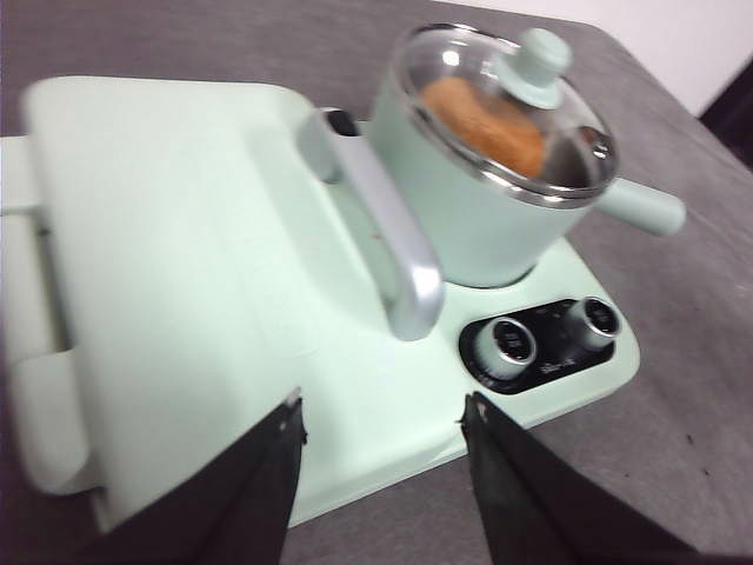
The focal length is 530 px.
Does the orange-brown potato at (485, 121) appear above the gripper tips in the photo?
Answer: yes
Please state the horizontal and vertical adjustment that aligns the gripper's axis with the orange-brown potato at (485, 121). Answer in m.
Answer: right 0.061 metres / up 0.048 metres
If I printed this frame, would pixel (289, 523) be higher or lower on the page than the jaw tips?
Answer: lower
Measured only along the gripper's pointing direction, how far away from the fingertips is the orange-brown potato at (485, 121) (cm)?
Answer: roughly 24.2 centimetres
